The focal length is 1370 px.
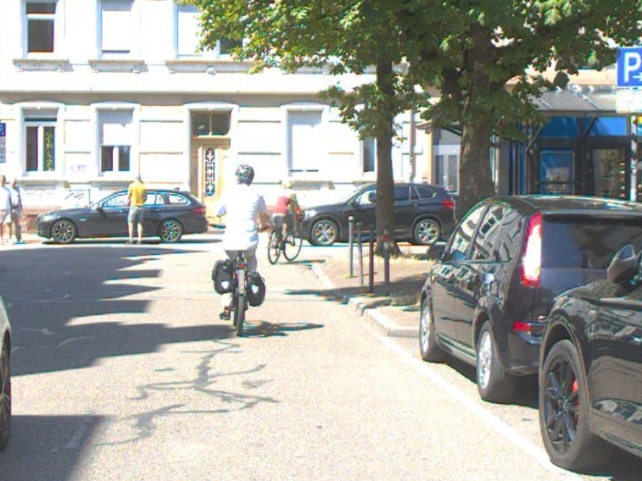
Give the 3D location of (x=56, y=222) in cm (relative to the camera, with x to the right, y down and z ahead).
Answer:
(-743, -49, 3826)

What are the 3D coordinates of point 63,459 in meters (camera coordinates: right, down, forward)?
(-1.49, 1.21, 7.96)

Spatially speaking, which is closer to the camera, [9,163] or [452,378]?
[452,378]

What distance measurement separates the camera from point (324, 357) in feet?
44.3

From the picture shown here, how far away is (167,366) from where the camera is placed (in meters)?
12.6

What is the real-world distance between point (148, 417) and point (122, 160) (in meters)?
39.6

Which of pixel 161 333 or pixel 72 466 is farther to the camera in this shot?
pixel 161 333

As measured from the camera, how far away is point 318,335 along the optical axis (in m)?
15.5

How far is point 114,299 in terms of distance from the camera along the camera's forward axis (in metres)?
20.0

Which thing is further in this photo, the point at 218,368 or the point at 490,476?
the point at 218,368

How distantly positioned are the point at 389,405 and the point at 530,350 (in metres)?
1.13

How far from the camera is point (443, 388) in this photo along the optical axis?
37.5ft

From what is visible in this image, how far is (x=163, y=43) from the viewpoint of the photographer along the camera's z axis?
43110 millimetres

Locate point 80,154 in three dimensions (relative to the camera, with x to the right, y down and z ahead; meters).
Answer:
(-7.57, -2.59, 42.99)

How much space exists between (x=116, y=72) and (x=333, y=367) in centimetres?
3171

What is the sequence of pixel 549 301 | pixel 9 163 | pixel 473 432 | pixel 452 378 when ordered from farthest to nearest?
pixel 9 163, pixel 452 378, pixel 549 301, pixel 473 432

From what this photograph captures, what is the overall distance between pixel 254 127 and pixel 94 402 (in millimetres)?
33593

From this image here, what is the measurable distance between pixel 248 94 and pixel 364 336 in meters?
28.5

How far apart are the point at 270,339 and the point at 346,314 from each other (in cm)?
320

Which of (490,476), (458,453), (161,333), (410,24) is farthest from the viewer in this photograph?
(410,24)

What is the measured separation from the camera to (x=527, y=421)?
384 inches

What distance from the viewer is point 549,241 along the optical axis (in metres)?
10.4

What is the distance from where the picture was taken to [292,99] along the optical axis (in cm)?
4361
